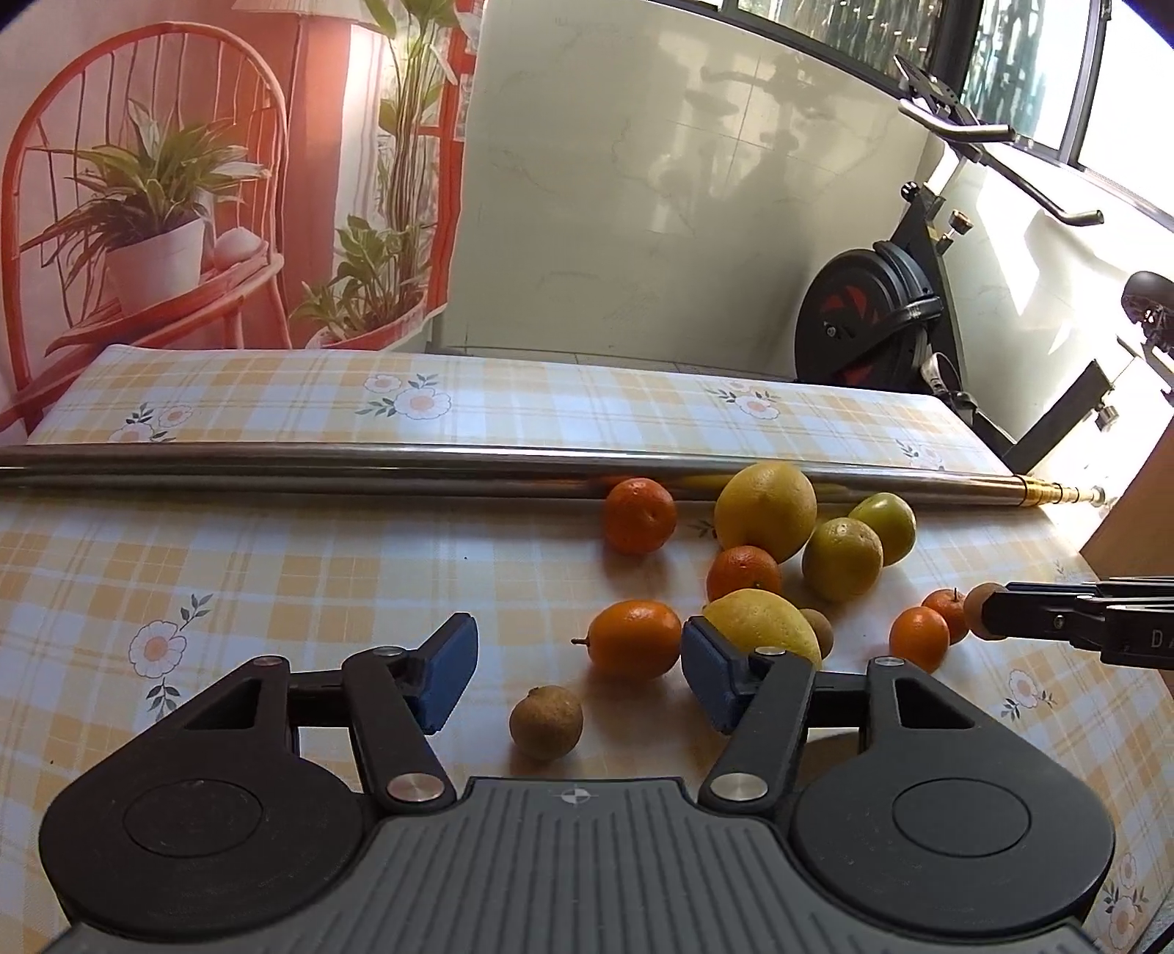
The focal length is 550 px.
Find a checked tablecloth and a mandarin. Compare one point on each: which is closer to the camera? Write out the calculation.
Checked tablecloth: at (293, 558), depth ~ 24.2 cm
Mandarin: at (635, 638), depth ~ 21.3 cm
Depths: 21.3 < 24.2
Closer to the camera: mandarin
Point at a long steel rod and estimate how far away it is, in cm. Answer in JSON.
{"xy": [366, 465], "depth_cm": 26.9}
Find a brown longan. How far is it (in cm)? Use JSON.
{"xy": [547, 721], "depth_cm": 18.5}
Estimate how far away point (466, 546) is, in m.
0.27
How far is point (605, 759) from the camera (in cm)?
20.0
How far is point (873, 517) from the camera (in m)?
0.29
